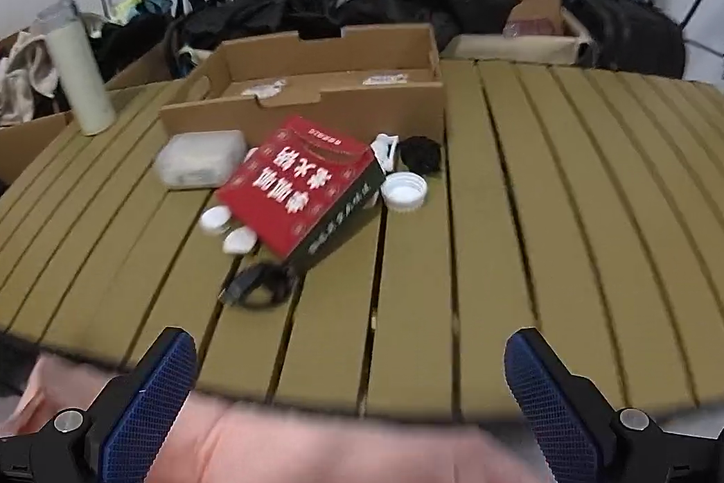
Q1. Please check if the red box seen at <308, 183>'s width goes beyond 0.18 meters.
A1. No.

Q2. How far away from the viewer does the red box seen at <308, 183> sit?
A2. 0.338 meters.

